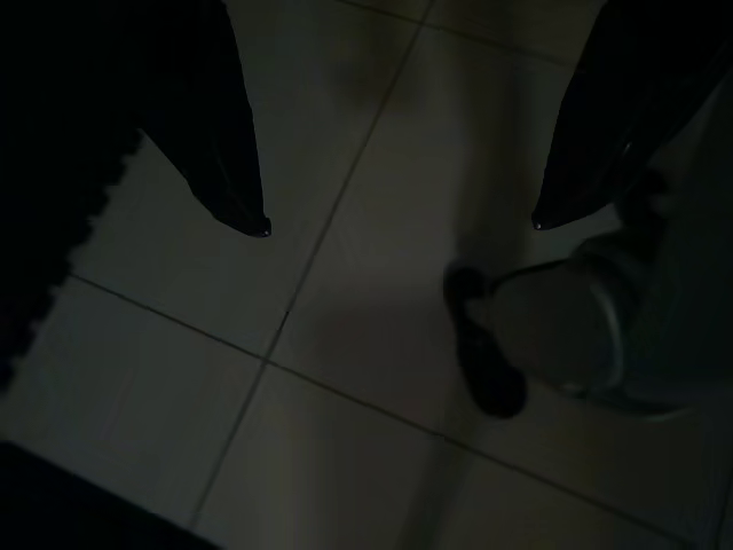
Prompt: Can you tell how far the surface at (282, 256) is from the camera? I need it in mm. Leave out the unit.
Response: 650

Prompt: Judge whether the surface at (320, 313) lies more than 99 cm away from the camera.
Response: Nope

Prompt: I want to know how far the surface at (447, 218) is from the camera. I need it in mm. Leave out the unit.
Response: 642

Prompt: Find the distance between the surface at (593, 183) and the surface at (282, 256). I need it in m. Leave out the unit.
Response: 0.587

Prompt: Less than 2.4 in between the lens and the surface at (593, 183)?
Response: Nope

